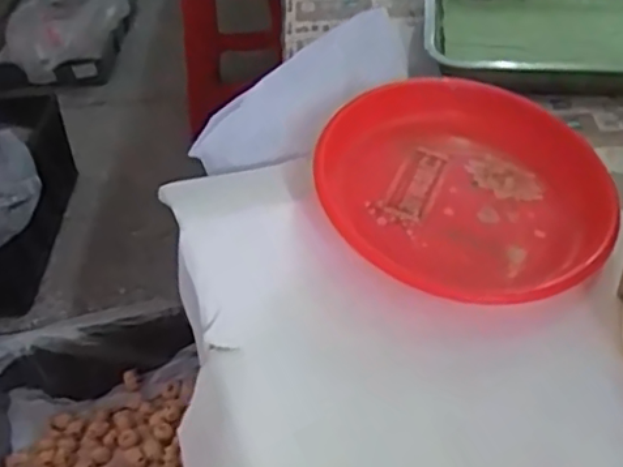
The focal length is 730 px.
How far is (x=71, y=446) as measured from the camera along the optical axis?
1.017 meters

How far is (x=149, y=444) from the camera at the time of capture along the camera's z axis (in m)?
1.011

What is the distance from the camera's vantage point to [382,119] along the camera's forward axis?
2.067 ft

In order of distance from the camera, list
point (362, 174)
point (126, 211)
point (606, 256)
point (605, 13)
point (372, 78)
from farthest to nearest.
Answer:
point (126, 211) > point (605, 13) > point (372, 78) > point (362, 174) > point (606, 256)

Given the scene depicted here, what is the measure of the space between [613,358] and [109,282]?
119.6 centimetres

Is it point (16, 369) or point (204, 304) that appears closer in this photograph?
point (204, 304)

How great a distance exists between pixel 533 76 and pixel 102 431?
2.432ft

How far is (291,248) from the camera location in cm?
54.7

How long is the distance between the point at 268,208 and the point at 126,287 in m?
0.990

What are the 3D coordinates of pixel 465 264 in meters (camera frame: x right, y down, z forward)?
(0.113, 0.023, 0.534)

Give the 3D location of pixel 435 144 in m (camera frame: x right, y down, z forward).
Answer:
(0.107, -0.077, 0.630)

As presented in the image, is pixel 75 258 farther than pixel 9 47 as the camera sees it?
No

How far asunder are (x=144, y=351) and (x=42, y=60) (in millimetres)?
1886

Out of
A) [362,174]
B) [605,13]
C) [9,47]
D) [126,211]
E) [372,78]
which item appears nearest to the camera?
[362,174]

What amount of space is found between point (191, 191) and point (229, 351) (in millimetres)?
153

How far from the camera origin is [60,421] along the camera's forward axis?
1.052 metres

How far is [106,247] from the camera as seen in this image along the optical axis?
62.80 inches

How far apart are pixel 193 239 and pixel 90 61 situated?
75.56 inches

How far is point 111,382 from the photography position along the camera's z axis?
1.091 meters

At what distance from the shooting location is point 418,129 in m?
0.634

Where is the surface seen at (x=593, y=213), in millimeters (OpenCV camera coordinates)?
(217, -16, 555)

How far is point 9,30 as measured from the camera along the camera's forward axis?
2.587m

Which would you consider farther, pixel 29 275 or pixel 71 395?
pixel 29 275
